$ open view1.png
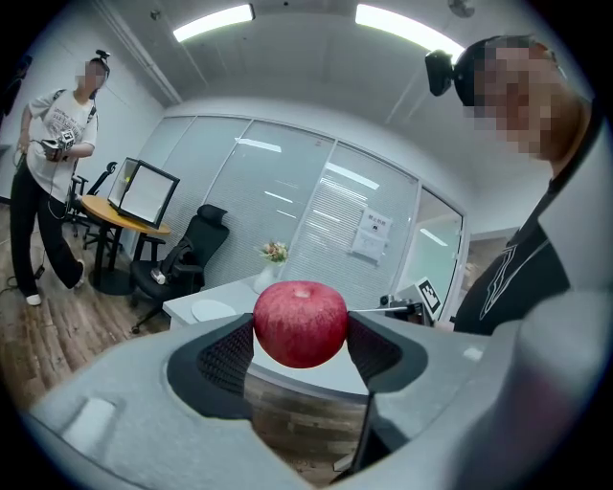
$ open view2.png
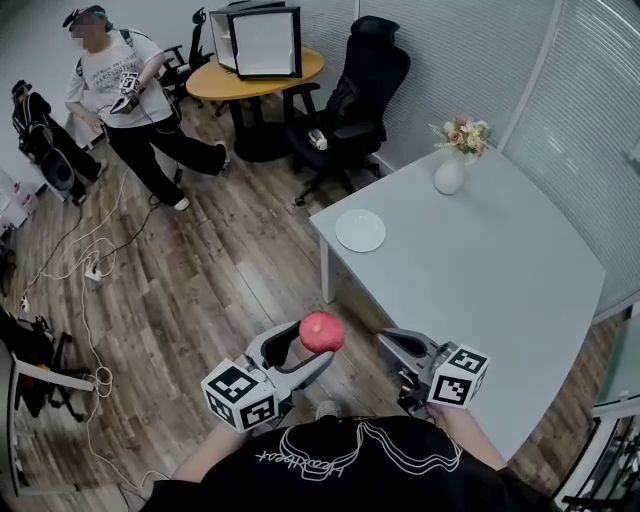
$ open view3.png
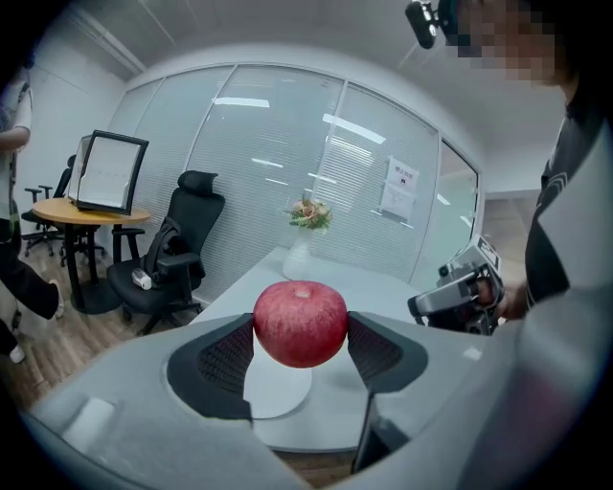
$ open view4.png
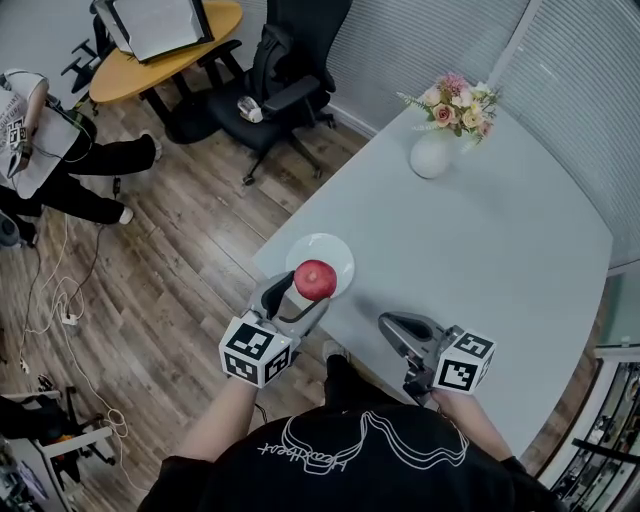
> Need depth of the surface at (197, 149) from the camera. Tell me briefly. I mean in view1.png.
The surface at (197, 149) sits 1.48 m from the camera.
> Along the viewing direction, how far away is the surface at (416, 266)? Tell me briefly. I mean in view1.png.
The depth of the surface at (416, 266) is 1.41 m.
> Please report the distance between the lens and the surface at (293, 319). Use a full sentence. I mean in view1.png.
The image puts the surface at (293, 319) at a depth of 0.08 m.
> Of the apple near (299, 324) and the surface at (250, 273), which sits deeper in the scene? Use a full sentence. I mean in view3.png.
Between the apple near (299, 324) and the surface at (250, 273), the one lying at greater depth is the surface at (250, 273).
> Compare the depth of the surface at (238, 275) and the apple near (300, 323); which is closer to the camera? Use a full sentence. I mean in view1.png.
Of the apple near (300, 323) and the surface at (238, 275), the one nearer the lens is the apple near (300, 323).
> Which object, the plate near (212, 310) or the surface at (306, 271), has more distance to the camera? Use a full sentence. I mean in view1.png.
When the plate near (212, 310) and the surface at (306, 271) are compared by camera distance, the farther is the surface at (306, 271).
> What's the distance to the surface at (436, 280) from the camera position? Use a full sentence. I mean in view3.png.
Measured from the camera, the surface at (436, 280) is 1.22 m away.
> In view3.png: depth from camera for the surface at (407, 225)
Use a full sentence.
The camera is separated from the surface at (407, 225) by 1.12 m.
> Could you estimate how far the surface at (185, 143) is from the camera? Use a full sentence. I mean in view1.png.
The camera sees the surface at (185, 143) at a depth of 1.49 m.
